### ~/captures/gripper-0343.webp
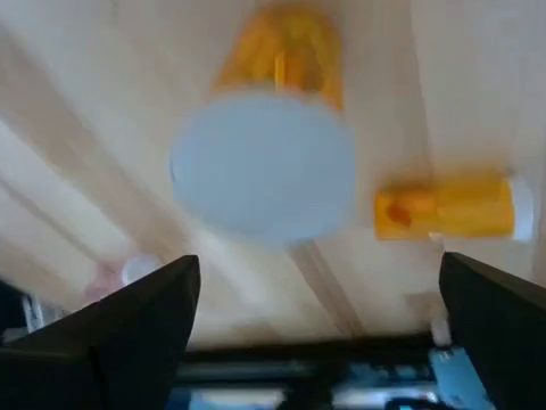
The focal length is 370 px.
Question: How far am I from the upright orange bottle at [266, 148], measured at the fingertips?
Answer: 48 millimetres.

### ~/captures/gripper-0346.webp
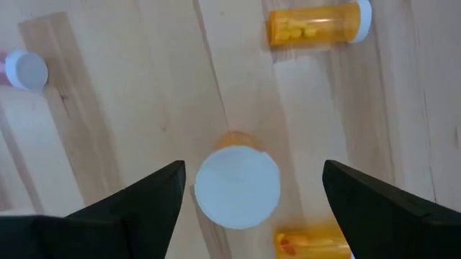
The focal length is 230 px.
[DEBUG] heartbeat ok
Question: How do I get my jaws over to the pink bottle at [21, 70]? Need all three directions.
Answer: 151 millimetres left; 40 millimetres up; 62 millimetres forward.

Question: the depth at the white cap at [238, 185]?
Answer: 117 millimetres.

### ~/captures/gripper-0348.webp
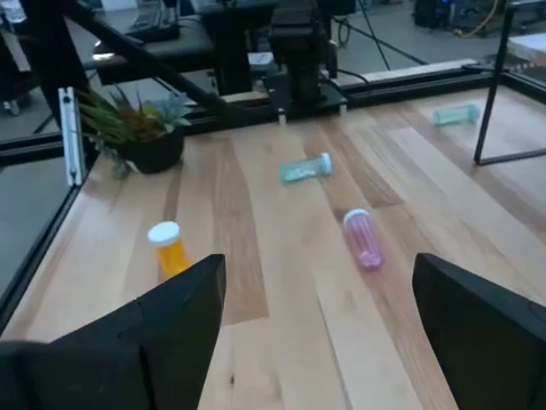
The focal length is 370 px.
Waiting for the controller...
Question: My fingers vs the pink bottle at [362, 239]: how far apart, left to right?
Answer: 63 millimetres right.

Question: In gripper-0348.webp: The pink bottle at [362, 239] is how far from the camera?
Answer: 362 millimetres.

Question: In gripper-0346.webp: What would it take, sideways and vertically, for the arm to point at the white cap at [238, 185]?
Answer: 8 millimetres left; 11 millimetres down.

